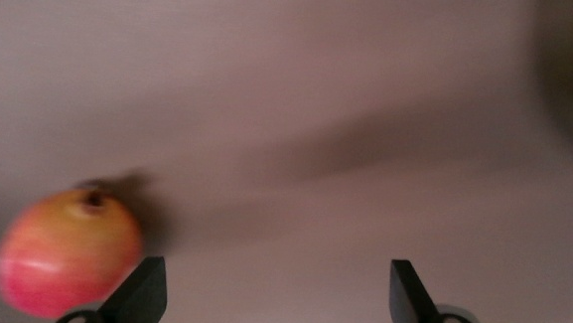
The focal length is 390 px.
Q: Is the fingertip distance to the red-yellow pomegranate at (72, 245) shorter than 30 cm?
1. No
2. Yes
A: 2
